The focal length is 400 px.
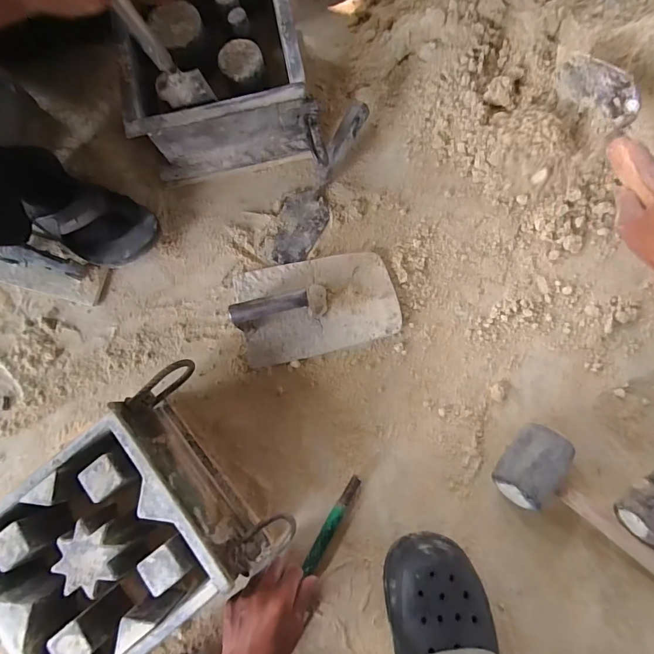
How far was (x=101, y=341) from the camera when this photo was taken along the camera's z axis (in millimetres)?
603

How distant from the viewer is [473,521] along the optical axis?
539 millimetres

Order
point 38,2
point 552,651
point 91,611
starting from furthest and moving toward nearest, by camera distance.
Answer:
point 552,651 > point 91,611 > point 38,2

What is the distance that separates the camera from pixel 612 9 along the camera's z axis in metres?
0.571

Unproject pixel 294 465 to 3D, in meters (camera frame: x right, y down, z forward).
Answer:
(-0.045, 0.193, 0.554)

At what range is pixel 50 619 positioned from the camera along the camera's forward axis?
438mm

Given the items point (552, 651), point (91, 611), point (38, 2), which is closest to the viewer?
point (38, 2)

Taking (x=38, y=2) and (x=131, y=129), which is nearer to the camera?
(x=38, y=2)

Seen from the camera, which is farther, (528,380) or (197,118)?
(528,380)

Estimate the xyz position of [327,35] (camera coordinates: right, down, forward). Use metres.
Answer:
(0.001, -0.493, 0.673)

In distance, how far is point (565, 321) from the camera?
58.1cm

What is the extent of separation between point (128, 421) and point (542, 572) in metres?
0.563

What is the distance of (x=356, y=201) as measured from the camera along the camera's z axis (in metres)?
0.608

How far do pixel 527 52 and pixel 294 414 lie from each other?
2.092 ft

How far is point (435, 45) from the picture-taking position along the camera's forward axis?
609mm

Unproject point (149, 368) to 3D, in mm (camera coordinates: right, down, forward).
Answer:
(-263, 62, 588)

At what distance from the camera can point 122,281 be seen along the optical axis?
0.622 meters

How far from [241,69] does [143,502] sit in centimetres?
54.2

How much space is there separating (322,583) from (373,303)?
0.379 meters

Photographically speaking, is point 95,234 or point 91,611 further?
point 95,234

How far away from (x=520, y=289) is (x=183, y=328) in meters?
0.502

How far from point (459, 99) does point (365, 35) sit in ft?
0.632

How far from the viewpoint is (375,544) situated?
1.736 feet
